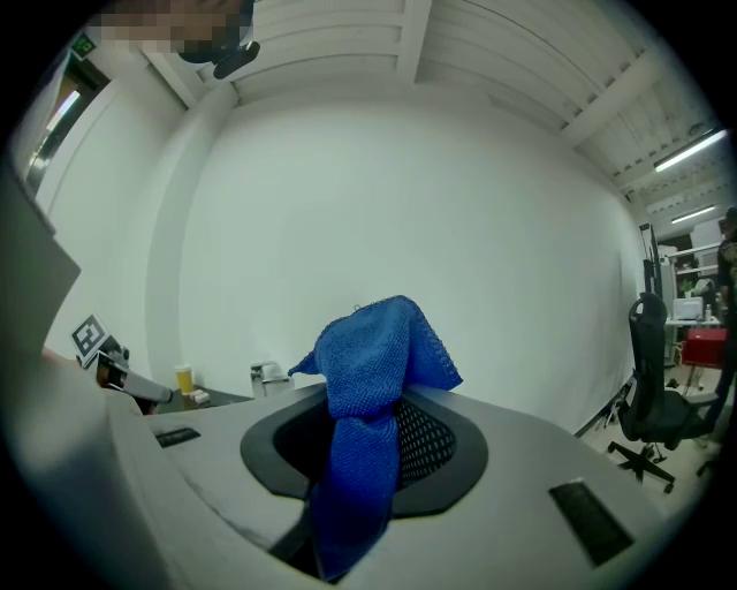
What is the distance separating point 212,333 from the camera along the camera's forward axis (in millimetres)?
721

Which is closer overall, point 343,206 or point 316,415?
point 316,415

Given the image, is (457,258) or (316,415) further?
(457,258)

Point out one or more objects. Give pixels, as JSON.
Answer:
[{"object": "blue cloth", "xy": [372, 369]}]

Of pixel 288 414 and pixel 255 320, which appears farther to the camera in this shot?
pixel 255 320

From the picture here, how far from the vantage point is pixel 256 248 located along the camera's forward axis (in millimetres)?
752

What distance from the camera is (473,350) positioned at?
808mm

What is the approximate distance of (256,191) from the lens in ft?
2.500

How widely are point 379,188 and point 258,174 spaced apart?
679 mm

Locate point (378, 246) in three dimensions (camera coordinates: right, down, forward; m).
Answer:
(0.044, -0.217, 0.788)

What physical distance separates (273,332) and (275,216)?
1.852ft

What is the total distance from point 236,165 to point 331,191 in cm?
66.2

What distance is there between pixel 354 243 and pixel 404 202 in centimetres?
33.6

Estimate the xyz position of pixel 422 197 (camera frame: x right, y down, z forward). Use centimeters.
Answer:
(27.3, -49.0, 81.2)

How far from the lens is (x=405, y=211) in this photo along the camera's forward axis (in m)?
0.804

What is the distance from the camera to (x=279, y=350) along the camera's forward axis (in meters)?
0.743

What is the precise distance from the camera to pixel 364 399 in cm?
7.2

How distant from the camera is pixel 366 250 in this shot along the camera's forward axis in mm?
785
